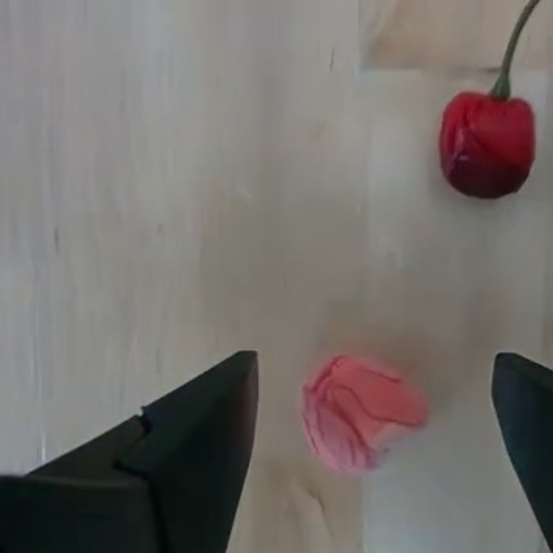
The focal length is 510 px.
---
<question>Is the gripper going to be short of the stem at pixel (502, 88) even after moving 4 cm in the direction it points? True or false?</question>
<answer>False</answer>
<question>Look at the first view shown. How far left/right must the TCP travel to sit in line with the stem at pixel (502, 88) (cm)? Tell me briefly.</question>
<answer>Probably 2.9 cm to the right.</answer>
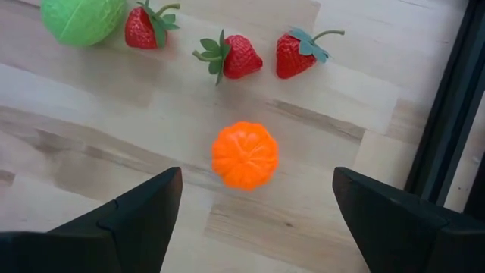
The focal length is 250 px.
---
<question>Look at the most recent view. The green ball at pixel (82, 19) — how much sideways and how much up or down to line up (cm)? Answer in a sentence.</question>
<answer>Go 12.2 cm to the left and 7.2 cm up.</answer>
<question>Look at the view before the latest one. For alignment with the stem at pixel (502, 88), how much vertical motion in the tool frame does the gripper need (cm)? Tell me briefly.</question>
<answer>5.9 cm up in the tool frame.</answer>
